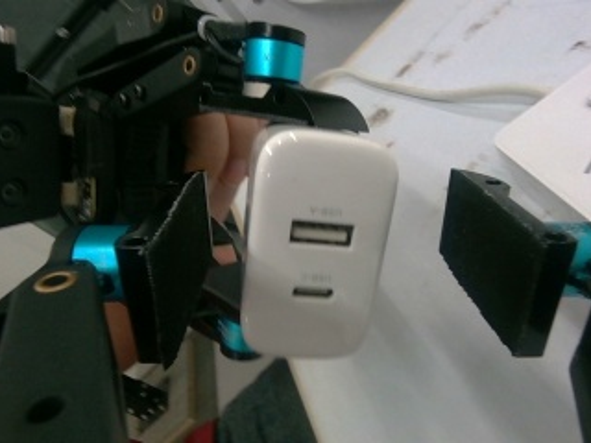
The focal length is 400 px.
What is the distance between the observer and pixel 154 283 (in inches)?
2.91

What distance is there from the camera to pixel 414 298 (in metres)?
0.21

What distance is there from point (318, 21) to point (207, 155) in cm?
181.8

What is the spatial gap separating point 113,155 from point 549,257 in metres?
0.14

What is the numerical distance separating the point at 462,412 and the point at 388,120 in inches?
9.95

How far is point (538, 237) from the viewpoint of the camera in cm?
7.7

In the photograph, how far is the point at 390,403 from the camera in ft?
0.60

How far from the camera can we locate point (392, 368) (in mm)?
194

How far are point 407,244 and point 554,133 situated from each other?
96mm

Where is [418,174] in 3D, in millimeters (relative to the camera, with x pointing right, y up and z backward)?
(84, 32, -275)

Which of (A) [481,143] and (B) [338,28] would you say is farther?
(B) [338,28]

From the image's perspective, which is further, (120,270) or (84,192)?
(84,192)

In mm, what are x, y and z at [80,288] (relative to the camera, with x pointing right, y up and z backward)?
(-36, -11, -67)

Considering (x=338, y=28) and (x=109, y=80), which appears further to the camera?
(x=338, y=28)

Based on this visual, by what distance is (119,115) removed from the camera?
0.462ft

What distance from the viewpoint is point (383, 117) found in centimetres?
36.1

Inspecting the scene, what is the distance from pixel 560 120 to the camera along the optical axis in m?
0.18
